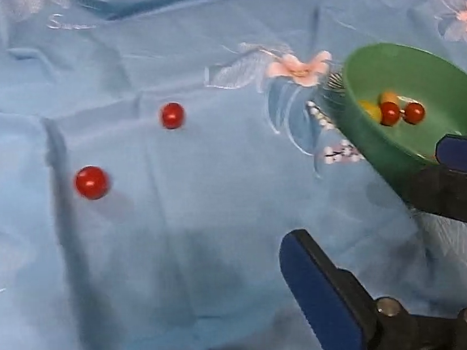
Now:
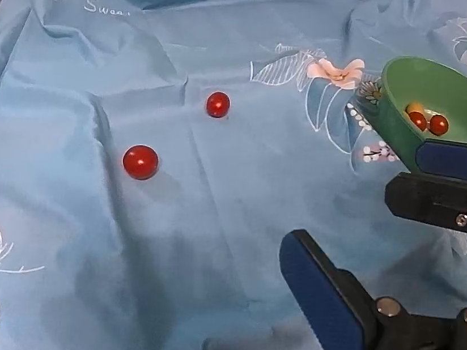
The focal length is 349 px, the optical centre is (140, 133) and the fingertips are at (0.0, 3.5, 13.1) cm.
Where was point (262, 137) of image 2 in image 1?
[219, 145]
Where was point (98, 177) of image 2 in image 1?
[47, 203]
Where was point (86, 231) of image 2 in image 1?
[39, 254]
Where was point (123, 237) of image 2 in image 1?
[70, 260]
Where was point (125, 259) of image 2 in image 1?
[71, 282]
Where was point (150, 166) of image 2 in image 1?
[100, 186]
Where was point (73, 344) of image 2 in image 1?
out of view
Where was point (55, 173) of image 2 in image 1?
[11, 199]
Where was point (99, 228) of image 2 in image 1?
[49, 252]
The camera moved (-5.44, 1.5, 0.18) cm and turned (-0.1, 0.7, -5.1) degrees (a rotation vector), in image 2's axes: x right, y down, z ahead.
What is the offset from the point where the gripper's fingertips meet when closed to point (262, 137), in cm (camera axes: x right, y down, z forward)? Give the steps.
Same point in image 1: (219, 145)
Lens distortion: too large to triangulate
Depth by eye ≈ 35.7 cm
Right of the camera ≈ 13.1 cm
Down from the camera ≈ 0.4 cm
From the fingertips = (right, down, depth) - fingertips = (13.1, 0.4, 35.7) - (0.0, 3.5, 13.1) = (13.1, -3.1, 22.6) cm
Would the fingertips close on that exact spot? no
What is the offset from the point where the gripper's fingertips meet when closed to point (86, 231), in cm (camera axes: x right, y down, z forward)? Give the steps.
Same point in image 1: (39, 254)
Lens distortion: too large to triangulate
Depth by eye ≈ 26.8 cm
Right of the camera ≈ -4.3 cm
Down from the camera ≈ 7.8 cm
From the fingertips = (right, down, depth) - fingertips = (-4.3, 7.8, 26.8) - (0.0, 3.5, 13.1) = (-4.3, 4.3, 13.7) cm
Would the fingertips close on that exact spot? no
